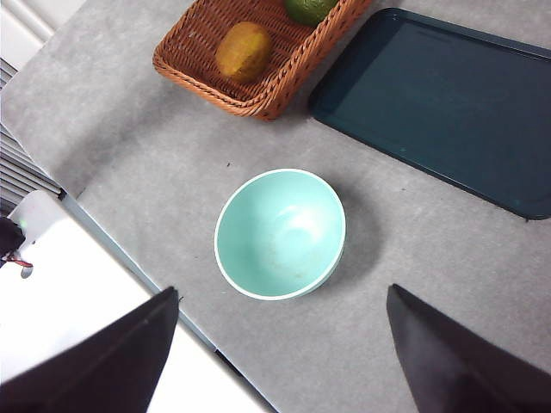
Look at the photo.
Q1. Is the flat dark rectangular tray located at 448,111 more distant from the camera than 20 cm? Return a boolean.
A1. True

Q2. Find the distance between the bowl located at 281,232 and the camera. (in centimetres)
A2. Around 39.1 cm

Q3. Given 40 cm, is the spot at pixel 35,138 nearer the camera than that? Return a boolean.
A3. False

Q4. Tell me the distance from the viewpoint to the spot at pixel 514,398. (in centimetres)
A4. Around 6.6 cm

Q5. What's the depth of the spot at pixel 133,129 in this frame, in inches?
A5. Around 20.8 in

